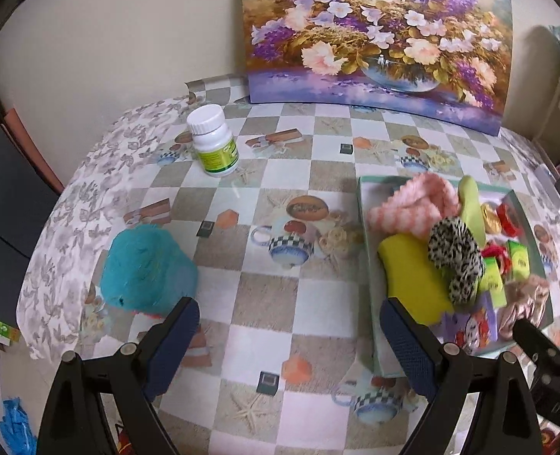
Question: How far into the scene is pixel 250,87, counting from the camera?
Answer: It's 43.2 centimeters away.

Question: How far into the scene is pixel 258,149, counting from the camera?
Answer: It's 37.3 centimeters away.

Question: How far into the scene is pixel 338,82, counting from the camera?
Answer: It's 39.4 centimeters away.

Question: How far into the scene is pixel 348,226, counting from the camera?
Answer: It's 28.0 centimeters away.

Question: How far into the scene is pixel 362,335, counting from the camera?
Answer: It's 21.2 centimeters away.

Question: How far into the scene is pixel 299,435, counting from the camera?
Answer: It's 16.3 centimeters away.

